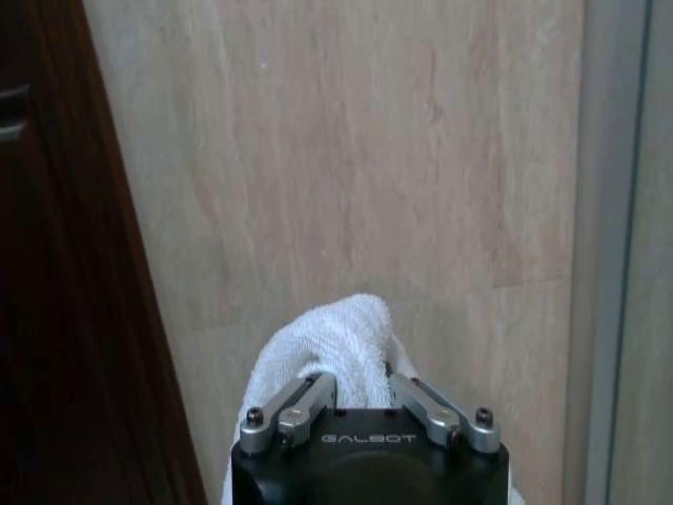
Of the spot at (281,310) and the towel at (328,335), the one sitting further away is the spot at (281,310).
Along the camera's viewing axis, the spot at (646,198) is 30.5 cm out.
In this image, the depth of the spot at (376,180) is roughly 36.2 cm.
The estimated depth of the spot at (287,68) from the camera is 34.5 cm.
